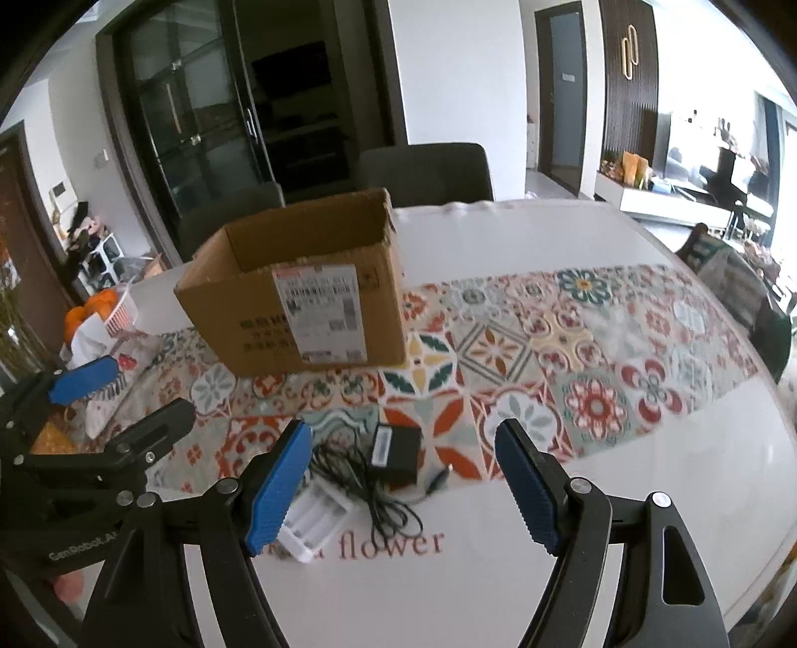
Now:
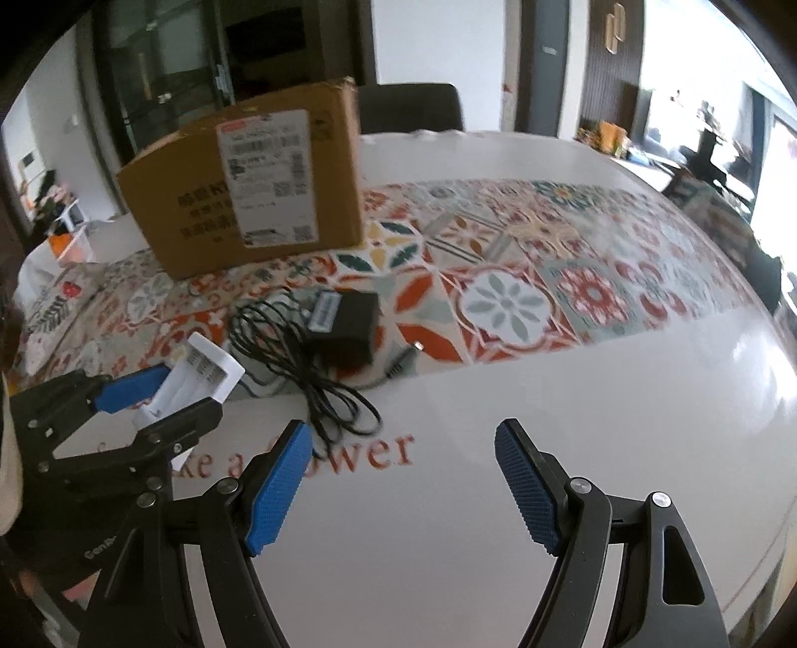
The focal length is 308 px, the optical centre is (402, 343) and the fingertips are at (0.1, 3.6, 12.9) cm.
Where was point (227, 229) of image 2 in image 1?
[286, 348]
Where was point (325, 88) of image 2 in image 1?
[371, 248]
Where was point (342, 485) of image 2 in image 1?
[393, 567]
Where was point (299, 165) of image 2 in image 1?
[350, 308]
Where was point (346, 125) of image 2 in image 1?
[390, 278]
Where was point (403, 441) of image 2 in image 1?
[436, 537]
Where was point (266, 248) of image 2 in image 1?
[322, 363]
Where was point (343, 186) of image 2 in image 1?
[390, 323]
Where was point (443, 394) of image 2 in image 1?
[466, 504]
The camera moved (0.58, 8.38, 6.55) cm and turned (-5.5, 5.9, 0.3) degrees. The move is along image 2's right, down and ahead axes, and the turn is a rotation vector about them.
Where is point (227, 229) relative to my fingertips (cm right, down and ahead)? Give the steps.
Match in image 1: (286, 348)
Lens distortion: too large to triangulate
Depth ≈ 24.1 cm
Right of the camera ≈ -16.4 cm
Down from the camera ≈ -10.7 cm
Offset = (right, down, depth) − fingertips = (-16.4, -10.7, 24.1) − (0.1, 3.6, 12.9) = (-16.5, -14.3, 11.2) cm
Is that point where the fingertips would close? no
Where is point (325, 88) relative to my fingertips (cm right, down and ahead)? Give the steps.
Match in image 1: (371, 248)
Lens distortion: too large to triangulate
Depth ≈ 16.0 cm
Right of the camera ≈ -5.6 cm
Down from the camera ≈ -18.3 cm
Offset = (right, down, depth) − fingertips = (-5.6, -18.3, 16.0) − (0.1, 3.6, 12.9) = (-5.7, -21.9, 3.1) cm
Is that point where the fingertips would close? no
